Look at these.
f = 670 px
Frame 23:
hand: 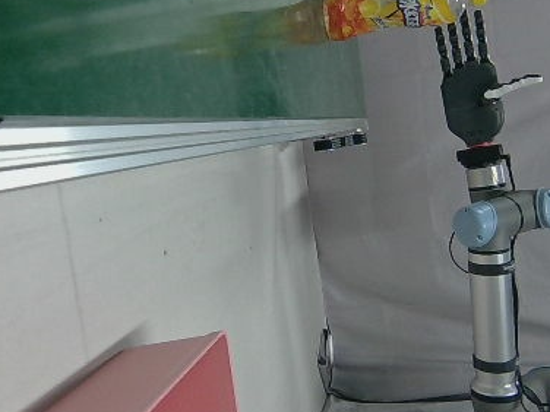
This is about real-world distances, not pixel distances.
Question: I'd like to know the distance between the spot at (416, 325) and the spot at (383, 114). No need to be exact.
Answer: Around 547 mm

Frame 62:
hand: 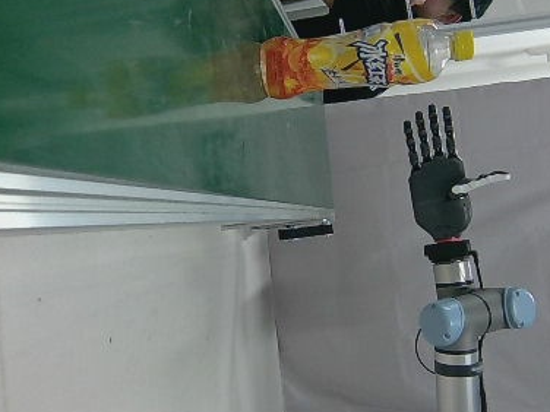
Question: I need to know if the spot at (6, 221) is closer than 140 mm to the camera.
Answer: No

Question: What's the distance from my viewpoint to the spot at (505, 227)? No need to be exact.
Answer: Around 1605 mm

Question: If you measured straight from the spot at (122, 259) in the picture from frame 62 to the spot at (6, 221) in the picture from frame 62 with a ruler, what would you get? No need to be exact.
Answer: Around 605 mm

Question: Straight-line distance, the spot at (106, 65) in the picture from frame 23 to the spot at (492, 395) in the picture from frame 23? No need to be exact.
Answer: Around 1150 mm

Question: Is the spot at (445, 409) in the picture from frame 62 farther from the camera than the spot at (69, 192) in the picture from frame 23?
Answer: Yes

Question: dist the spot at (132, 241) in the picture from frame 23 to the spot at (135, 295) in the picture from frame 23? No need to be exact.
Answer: Around 58 mm

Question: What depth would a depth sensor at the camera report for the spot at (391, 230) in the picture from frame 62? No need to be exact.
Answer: Around 1636 mm

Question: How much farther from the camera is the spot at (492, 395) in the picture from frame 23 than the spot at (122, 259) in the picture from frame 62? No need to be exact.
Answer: 426 mm

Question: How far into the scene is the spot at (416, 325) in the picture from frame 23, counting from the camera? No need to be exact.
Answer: Around 1739 mm

